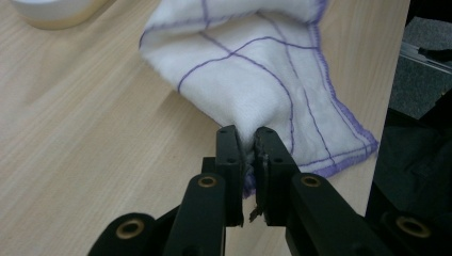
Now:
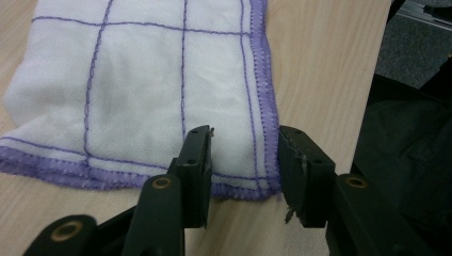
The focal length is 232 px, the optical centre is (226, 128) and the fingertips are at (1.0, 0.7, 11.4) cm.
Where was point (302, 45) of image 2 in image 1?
[337, 78]
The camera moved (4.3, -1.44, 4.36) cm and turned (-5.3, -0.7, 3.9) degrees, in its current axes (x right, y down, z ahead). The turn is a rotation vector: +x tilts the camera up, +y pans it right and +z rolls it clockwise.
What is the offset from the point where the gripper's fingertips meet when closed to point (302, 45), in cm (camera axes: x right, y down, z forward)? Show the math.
In image 1: (337, 78)
Lens distortion: small
Without the rotation = (337, 78) rotated by (5.3, 0.7, -3.9) degrees = (339, 47)
Parallax in x = 339 - 302 = 37 px
Pixels from centre = 339 - 226 = 113 px
Depth = (focal length × move right - pixels from centre × move ahead) / parallax = (232 × 4.3 - 113 × 4.36) / 37 = (997.6 - 492.68) / 37 = 504.92 / 37 = 13.6 cm
Right of the camera = (x - centre x) × depth / focal length = (302 - 226) × 13.6 / 232 = 4.5 cm
Down from the camera = (y - centre y) × depth / focal length = (45 - 128) × 13.6 / 232 = -4.9 cm
Offset = (right, down, depth) - fingertips = (4.5, -4.9, 13.6) - (1.0, 0.7, 11.4) = (3.5, -5.6, 2.2) cm
Between the fingers? no
